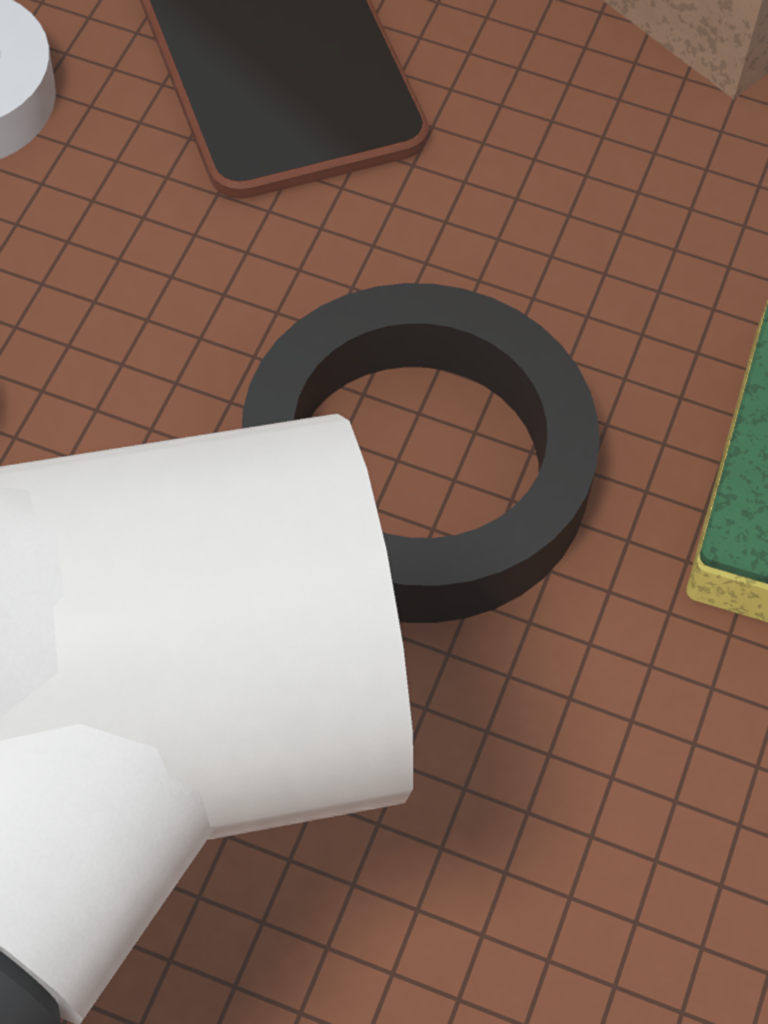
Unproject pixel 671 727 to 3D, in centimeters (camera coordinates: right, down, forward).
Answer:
(8.3, 6.2, 52.9)

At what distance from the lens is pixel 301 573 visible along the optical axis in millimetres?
343

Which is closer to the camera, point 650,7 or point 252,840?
point 252,840

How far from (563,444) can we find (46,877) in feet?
0.856

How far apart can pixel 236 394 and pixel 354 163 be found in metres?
0.098

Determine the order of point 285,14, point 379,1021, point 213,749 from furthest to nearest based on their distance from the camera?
1. point 285,14
2. point 379,1021
3. point 213,749

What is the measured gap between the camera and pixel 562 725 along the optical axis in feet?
1.734

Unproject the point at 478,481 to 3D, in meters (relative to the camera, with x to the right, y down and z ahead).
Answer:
(0.029, -0.009, 0.568)

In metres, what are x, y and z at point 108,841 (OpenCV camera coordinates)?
(-0.050, 0.060, 0.336)

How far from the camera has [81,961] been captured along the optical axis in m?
0.335

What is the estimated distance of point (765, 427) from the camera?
1.799ft

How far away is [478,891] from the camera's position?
503mm

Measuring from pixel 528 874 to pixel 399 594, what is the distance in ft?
0.285

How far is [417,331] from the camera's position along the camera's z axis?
57.2cm

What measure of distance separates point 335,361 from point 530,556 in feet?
0.300

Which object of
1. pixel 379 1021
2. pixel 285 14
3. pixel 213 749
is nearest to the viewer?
pixel 213 749

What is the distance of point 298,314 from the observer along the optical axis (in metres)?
0.598

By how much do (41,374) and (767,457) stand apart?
22.7cm

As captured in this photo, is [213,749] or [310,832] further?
[310,832]

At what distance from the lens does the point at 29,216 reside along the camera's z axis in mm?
614

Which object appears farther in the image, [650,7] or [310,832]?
[650,7]

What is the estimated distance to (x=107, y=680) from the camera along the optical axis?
1.105 feet

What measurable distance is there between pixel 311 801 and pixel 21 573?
7.3 cm
